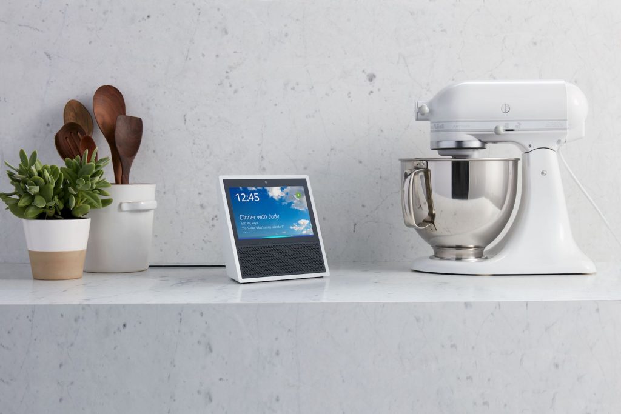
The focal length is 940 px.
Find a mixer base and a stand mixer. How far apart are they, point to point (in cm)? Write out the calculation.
Mixer base: at (505, 265), depth ~ 171.8 cm
Stand mixer: at (490, 185), depth ~ 173.0 cm
Offset across the image ~ 15.0 cm
Depth offset = 173.0 - 171.8 = 1.2 cm
Straight-line distance = sqrt(offset across the image**2 + depth offset**2) = sqrt(15.0**2 + 1.2**2) = 15.0 cm
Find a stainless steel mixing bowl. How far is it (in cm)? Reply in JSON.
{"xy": [459, 202], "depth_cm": 172.6}
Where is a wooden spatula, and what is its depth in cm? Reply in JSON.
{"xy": [108, 119], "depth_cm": 186.0}
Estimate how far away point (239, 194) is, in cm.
170.2
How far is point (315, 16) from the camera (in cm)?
190.3
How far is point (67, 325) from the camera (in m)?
1.43
